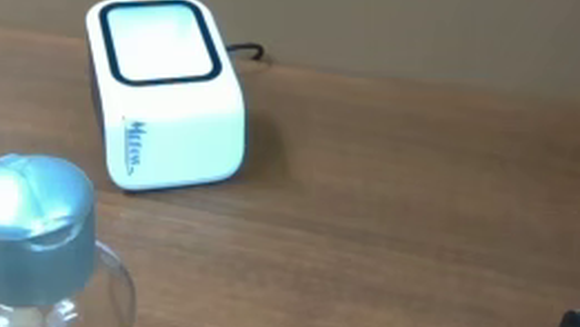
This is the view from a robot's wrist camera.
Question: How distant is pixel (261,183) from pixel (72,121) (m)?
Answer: 0.155 m

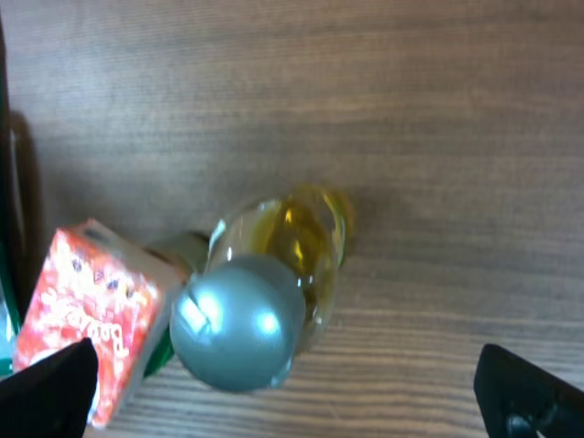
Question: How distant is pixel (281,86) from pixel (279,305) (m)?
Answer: 0.184 m

